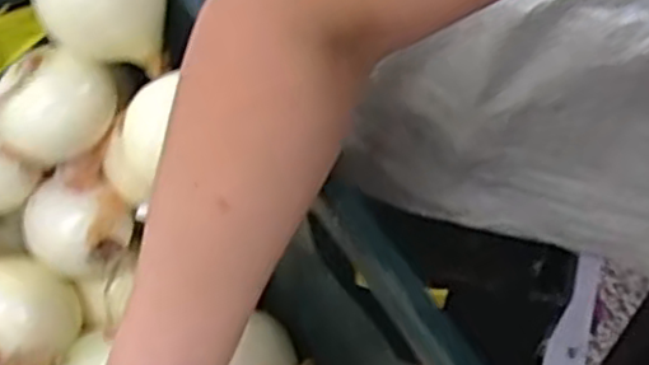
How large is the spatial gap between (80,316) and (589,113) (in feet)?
1.104

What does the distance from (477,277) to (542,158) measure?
52.8cm

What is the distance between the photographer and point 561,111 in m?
0.526

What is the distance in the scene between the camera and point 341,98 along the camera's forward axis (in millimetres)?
355

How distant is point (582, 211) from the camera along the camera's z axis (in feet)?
1.902

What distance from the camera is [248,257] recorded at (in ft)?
1.249

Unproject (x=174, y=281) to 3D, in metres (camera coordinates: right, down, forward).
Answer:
(-0.068, 0.045, 0.388)

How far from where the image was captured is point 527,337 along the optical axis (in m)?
1.123

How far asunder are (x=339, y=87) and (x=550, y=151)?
0.241m

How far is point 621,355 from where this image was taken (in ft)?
2.518

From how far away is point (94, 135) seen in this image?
0.519 metres

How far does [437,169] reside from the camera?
0.586m

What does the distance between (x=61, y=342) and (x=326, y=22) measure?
32.0 cm

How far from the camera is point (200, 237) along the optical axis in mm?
374

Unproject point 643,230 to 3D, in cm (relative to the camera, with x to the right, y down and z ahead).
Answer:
(20.0, 3.1, 57.9)

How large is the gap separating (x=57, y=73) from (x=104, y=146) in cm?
5.7

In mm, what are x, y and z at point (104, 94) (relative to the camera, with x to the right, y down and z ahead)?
(-132, -53, 509)
